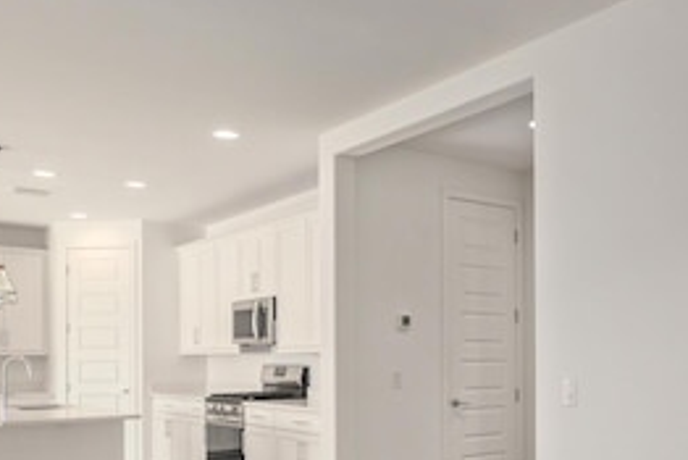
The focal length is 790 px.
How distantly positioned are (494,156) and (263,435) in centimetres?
277

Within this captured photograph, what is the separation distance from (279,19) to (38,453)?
322cm

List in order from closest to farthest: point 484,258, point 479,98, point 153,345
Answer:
point 479,98 < point 484,258 < point 153,345

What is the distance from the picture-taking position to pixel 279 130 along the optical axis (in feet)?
17.3

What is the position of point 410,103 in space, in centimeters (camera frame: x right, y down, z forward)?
(39, -67, 453)

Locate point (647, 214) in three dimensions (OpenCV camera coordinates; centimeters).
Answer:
(123, -6, 313)

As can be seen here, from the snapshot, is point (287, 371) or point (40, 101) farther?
point (287, 371)

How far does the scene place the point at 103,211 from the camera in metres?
8.24

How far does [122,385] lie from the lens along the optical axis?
8.51 metres

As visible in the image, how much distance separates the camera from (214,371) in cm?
840

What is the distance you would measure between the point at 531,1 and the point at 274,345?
3963 mm

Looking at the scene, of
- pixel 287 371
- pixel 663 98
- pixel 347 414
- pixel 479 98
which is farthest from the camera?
pixel 287 371

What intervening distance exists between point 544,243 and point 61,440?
11.3ft

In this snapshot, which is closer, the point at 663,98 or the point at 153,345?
the point at 663,98

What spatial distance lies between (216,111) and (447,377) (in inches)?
90.8

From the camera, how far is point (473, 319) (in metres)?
5.69

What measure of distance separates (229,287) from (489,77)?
13.5ft

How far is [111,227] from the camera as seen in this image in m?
8.81

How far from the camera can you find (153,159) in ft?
19.9

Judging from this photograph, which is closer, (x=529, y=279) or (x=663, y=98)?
(x=663, y=98)

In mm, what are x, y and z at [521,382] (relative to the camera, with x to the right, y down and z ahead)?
(1382, 1184, 5913)

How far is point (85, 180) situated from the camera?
6776mm

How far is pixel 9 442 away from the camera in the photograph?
5.02 m
